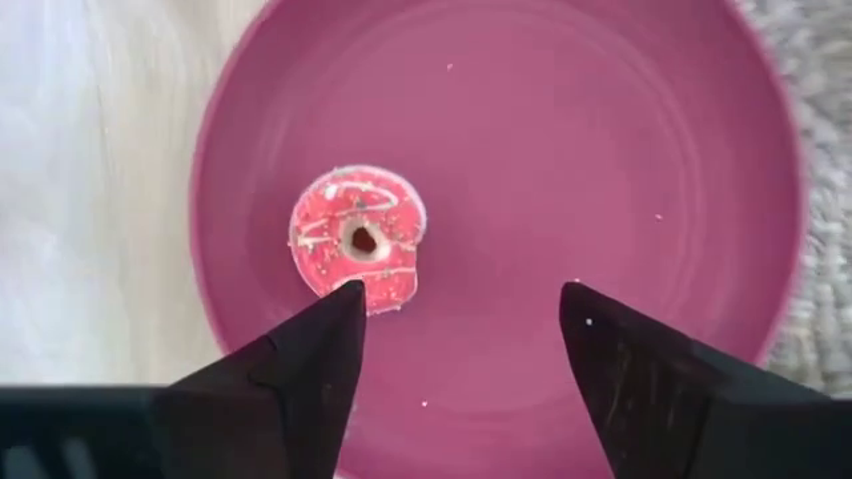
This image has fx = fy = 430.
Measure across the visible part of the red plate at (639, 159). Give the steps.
True size ~ 20.4 cm
Edges: (193, 239), (799, 239)
Size in pixels = 799 - 193 = 606 px
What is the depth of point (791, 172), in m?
0.146
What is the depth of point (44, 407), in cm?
3.5
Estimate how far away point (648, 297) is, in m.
0.170
